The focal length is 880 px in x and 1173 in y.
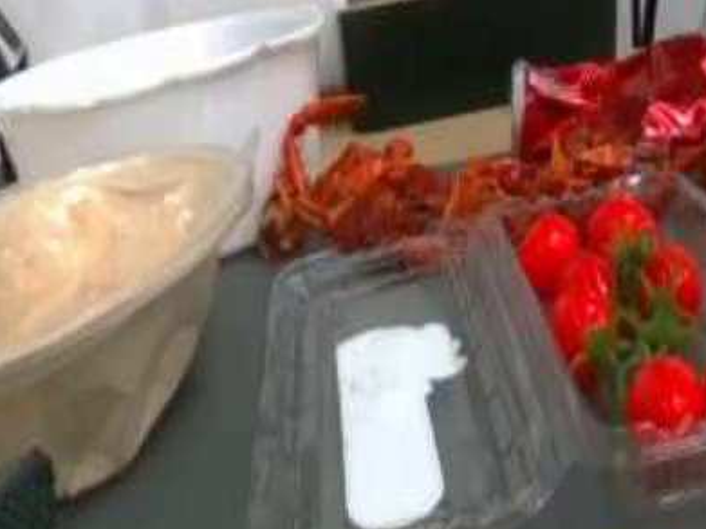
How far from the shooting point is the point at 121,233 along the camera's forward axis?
43.8 centimetres

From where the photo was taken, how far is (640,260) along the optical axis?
34.9 centimetres

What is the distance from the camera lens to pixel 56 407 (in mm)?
296

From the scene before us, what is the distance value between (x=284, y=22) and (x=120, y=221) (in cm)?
23.4

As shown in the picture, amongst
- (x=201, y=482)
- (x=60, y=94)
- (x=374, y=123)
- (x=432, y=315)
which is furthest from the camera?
(x=374, y=123)

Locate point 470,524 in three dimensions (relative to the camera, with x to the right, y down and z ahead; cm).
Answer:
(3.6, 6.0, 26.5)

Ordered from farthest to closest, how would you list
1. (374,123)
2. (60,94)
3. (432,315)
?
(374,123) > (60,94) > (432,315)

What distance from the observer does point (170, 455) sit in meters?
0.346

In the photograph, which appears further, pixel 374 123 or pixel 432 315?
pixel 374 123

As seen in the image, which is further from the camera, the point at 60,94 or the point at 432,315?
the point at 60,94

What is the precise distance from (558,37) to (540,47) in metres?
0.015

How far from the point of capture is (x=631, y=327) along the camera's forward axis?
0.327 meters

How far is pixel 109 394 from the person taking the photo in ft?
1.022

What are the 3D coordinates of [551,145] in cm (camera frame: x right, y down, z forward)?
(11.2, -4.9, 50.8)

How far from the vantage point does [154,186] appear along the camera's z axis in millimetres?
445

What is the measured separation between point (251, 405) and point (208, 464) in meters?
0.039

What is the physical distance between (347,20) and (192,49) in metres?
0.125

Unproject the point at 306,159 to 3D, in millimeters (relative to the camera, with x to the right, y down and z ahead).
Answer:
(-28, -45, 533)

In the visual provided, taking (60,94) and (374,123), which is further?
(374,123)

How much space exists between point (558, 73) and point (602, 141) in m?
0.063

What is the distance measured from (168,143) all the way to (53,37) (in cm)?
39.0

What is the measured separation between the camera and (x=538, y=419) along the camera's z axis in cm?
28.2

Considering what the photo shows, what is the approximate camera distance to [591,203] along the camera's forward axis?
0.430 m
